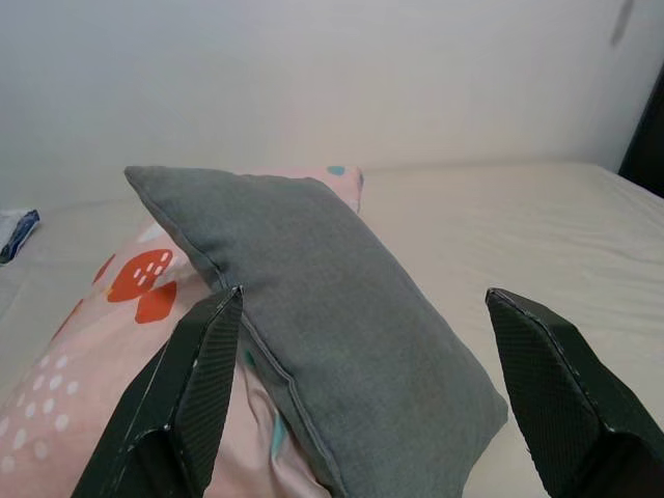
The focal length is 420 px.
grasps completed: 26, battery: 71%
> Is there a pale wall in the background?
Yes, there is.
> Is the grey pillow at (321, 311) at less than 10 centimetres from the camera? True or false?
false
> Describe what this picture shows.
A plain grey pillow leans on a pink patterned one on a pale sheet, with two dark gripper fingers in the foreground.
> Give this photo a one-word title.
Pillows
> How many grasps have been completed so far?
26 grasps have been completed.
